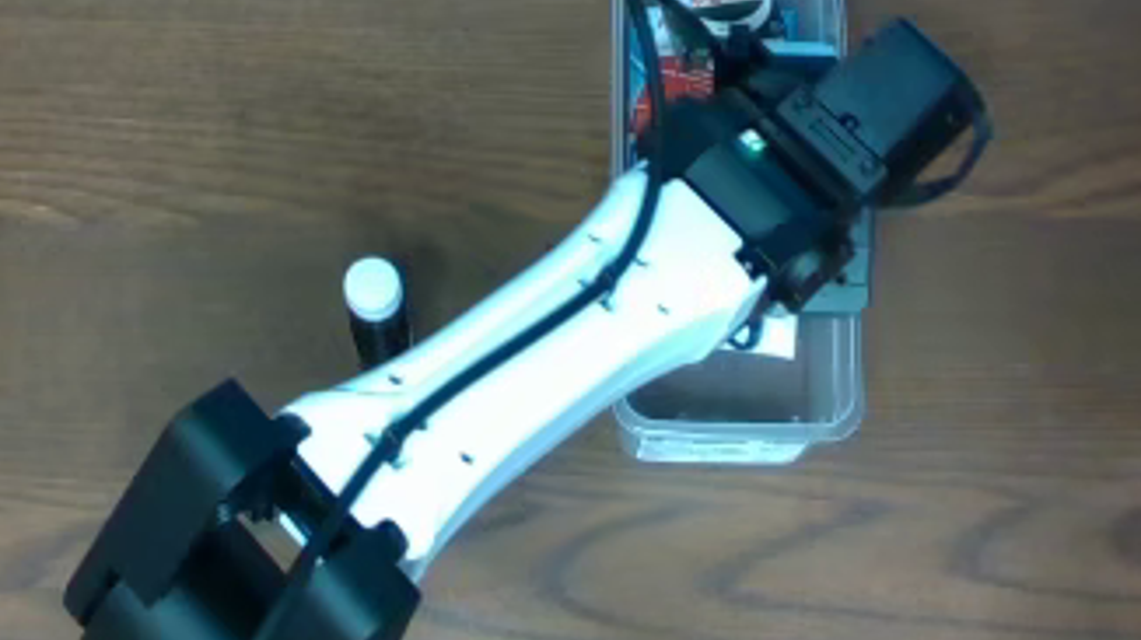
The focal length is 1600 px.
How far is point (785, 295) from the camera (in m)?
0.582
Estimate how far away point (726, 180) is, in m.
0.567
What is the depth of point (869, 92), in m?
0.621
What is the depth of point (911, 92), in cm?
61.6
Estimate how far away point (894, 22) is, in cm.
62.1
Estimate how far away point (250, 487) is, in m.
0.521
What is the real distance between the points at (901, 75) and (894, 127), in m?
0.021
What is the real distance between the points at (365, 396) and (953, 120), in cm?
28.7
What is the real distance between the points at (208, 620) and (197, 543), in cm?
2.7
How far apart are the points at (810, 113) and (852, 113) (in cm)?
1.6
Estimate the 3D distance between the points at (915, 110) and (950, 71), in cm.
1.9
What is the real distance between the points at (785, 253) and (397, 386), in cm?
15.0
